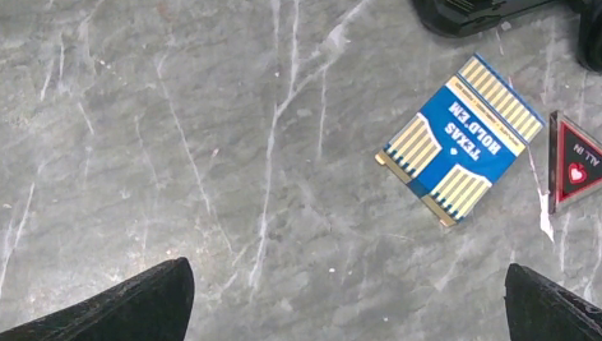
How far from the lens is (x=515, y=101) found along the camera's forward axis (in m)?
0.344

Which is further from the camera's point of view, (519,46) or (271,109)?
(519,46)

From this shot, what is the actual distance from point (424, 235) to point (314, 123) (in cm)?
9.9

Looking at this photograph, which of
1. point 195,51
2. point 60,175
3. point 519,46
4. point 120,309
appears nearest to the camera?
point 120,309

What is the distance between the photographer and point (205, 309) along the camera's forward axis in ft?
1.049

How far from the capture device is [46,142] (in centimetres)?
33.2

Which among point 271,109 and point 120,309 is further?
point 271,109

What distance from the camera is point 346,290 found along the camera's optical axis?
0.329 m

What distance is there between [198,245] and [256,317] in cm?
5.4

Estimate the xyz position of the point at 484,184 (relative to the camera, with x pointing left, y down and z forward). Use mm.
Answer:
(-113, 8, 330)

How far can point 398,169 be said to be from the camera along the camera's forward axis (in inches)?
13.20

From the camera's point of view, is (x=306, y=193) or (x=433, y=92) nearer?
(x=306, y=193)

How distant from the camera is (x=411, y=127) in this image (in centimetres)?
33.3

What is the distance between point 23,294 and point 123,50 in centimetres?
14.9

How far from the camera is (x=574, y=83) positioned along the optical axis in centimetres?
37.5

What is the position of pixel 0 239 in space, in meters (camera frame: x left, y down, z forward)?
(0.162, 0.038, 0.318)

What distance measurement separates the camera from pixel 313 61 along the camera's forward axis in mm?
358

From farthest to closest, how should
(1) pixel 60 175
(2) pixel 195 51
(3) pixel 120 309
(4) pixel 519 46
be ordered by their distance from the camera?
(4) pixel 519 46 → (2) pixel 195 51 → (1) pixel 60 175 → (3) pixel 120 309

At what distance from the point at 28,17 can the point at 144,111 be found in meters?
0.085

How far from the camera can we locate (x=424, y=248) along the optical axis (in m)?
0.339

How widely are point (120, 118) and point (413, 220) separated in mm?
186

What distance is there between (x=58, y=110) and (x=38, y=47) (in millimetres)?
39

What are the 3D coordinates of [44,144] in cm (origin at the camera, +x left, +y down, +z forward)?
(14.4, -1.4, 33.1)
